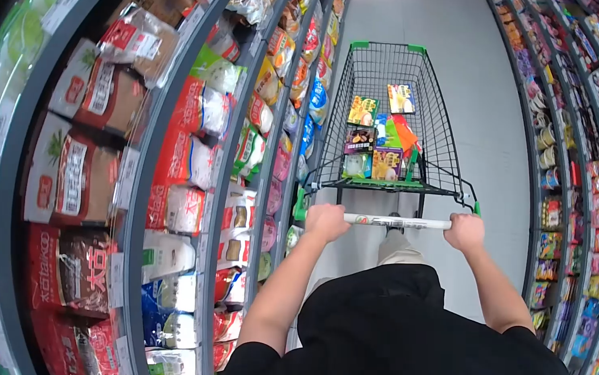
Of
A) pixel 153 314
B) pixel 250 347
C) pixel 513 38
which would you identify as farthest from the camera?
pixel 513 38

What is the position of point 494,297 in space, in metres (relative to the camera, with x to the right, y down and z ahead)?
(0.389, 0.222, 0.345)

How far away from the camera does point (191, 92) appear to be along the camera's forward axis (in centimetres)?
56.5

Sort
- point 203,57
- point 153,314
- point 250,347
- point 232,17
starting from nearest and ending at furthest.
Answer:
1. point 250,347
2. point 153,314
3. point 203,57
4. point 232,17

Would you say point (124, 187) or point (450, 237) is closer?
point (124, 187)

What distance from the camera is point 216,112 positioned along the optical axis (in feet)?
2.04

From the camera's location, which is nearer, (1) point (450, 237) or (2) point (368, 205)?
(1) point (450, 237)

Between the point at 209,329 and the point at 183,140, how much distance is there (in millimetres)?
513

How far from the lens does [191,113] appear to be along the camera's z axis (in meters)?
0.57

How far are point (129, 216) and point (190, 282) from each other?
0.30 metres

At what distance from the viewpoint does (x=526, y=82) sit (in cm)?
120.8

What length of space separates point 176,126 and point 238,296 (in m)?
0.62

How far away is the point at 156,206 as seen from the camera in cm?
53.9

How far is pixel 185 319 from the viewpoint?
0.54 metres

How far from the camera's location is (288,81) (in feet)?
3.38

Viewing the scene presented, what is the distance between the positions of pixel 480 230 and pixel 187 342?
0.83 meters

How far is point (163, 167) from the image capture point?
50.3cm

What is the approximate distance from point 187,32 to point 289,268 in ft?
1.84

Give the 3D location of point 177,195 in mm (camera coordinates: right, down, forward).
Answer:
(-314, 16, 576)

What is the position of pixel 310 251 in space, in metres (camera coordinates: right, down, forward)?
(0.022, 0.142, 0.535)

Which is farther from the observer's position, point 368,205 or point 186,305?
point 368,205

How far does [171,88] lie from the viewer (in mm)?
412

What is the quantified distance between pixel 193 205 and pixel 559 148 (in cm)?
200.9
